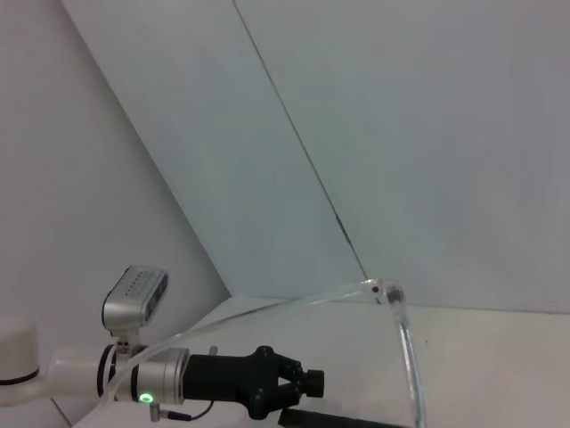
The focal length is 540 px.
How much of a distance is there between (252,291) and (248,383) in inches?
21.72

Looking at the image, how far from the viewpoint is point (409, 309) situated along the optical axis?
2.480 ft

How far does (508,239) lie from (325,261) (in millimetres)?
311

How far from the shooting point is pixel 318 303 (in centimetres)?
90.0

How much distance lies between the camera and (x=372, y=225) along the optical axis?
2.396ft

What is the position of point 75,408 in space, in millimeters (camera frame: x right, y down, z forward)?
(-372, 333, 940)

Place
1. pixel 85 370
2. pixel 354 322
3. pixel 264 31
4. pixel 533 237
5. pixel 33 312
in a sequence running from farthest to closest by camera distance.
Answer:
pixel 33 312 > pixel 354 322 > pixel 264 31 > pixel 533 237 > pixel 85 370

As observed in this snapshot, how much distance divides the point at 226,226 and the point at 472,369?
52.7 cm

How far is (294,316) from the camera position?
89.7cm

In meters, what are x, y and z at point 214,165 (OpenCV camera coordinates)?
(-0.130, -0.085, 0.909)

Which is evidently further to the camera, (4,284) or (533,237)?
(4,284)

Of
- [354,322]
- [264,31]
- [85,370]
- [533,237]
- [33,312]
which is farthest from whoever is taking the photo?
[33,312]

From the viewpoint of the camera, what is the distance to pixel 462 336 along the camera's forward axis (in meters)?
0.655

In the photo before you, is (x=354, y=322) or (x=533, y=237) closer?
(x=533, y=237)

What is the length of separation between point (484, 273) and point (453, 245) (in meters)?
0.047

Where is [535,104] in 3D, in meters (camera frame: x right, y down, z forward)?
(0.225, -0.102, 0.500)

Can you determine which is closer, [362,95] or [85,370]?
[85,370]

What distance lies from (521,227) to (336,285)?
0.345m

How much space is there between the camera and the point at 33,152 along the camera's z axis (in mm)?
909

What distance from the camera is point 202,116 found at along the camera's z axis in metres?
0.855

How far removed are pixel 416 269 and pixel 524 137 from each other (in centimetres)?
25.2

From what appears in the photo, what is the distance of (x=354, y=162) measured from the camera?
27.13 inches

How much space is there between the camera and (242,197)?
2.969 feet
